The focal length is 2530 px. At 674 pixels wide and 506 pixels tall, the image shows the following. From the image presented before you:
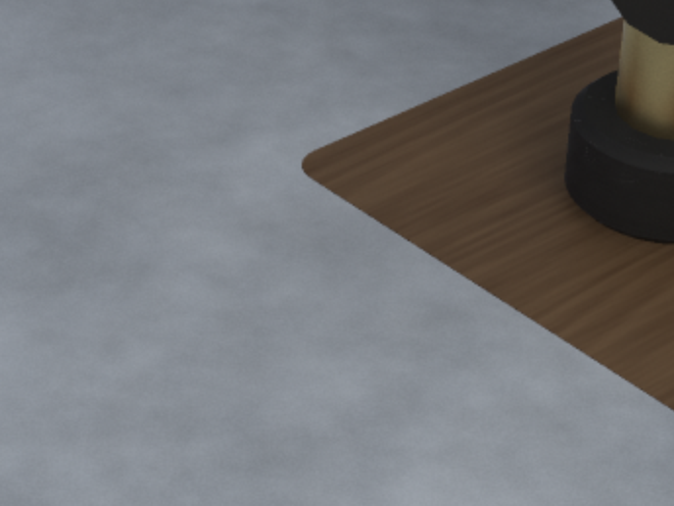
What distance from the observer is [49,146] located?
918 mm

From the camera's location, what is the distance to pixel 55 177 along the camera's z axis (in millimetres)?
901

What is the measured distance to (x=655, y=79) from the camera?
85.9 cm

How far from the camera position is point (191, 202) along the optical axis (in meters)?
0.89

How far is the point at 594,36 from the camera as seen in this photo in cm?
99.9

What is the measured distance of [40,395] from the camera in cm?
79.5

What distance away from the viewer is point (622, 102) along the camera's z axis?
2.877ft

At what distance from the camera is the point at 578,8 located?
101.9cm
